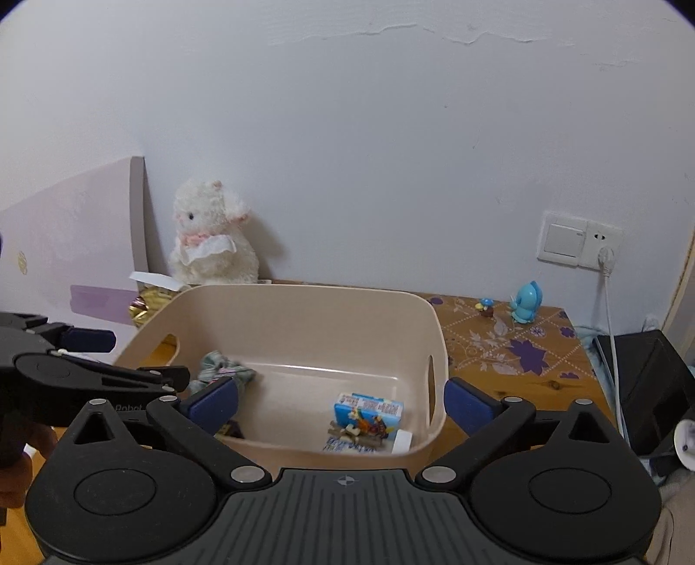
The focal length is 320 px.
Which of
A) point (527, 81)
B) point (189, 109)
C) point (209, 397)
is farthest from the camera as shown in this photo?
point (189, 109)

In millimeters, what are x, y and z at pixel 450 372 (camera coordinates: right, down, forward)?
(136, 89, 406)

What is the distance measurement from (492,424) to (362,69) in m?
0.53

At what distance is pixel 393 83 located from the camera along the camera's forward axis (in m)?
0.42

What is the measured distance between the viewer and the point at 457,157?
45.7 centimetres

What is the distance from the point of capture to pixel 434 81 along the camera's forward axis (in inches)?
15.80

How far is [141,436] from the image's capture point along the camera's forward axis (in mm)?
75

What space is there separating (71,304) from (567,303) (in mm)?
1274

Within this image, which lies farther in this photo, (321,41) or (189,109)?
(189,109)

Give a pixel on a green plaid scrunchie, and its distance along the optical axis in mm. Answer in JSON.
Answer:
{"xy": [217, 365], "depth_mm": 365}

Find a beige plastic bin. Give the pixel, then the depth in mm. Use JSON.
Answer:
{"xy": [304, 304], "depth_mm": 372}

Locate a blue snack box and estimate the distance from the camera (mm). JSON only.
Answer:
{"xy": [369, 413], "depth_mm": 293}

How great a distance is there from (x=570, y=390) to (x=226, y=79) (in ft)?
2.45

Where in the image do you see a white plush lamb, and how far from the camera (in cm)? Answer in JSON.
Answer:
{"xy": [209, 239], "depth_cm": 49.6}

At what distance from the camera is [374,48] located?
391mm

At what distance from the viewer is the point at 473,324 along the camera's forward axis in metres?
0.50

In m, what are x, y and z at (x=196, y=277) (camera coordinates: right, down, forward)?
(-0.260, -0.048, 0.515)

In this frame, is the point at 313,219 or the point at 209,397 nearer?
the point at 209,397

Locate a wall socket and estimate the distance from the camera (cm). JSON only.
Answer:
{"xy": [578, 239], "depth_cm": 45.9}

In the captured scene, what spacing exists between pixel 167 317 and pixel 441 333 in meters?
0.30

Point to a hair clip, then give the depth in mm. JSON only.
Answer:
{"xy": [354, 430], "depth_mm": 305}

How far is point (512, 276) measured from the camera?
53.3cm

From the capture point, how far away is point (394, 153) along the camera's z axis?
1.565 feet
